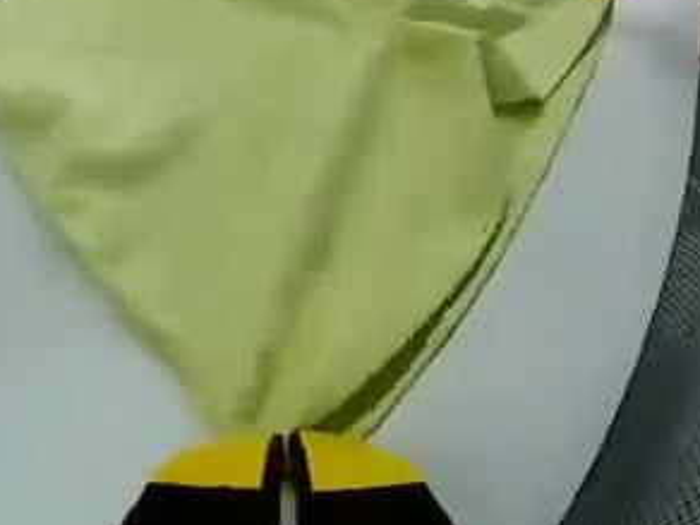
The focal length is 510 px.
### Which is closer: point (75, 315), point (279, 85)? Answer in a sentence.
Comparing point (75, 315) with point (279, 85), the nearer to the camera is point (75, 315).

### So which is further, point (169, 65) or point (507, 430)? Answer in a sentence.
In this photo, of point (169, 65) and point (507, 430), the more distant one is point (169, 65).

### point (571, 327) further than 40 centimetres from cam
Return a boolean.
False

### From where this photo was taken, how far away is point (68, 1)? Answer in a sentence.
The distance between the camera and point (68, 1) comes out to 23.6 centimetres.

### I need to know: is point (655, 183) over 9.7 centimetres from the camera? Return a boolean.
True

